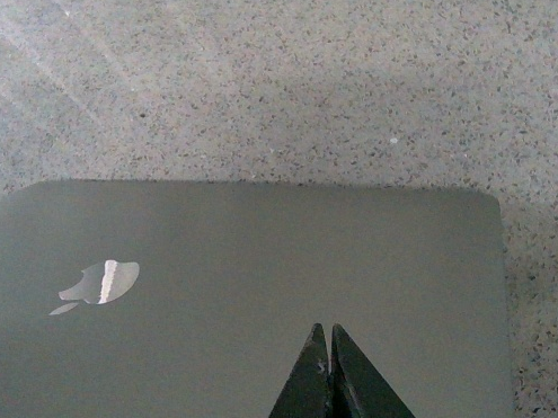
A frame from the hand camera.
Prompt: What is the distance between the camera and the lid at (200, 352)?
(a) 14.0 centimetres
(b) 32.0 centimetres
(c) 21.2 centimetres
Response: c

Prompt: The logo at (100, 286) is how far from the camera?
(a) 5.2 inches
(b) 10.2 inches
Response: b

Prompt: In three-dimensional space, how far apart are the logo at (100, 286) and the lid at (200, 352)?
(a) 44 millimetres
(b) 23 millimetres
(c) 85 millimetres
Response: c

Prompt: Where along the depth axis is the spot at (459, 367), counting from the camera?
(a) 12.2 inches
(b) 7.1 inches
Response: b

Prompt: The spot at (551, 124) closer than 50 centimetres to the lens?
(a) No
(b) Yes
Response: b

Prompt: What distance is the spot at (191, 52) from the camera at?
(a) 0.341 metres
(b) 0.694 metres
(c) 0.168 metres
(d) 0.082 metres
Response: a

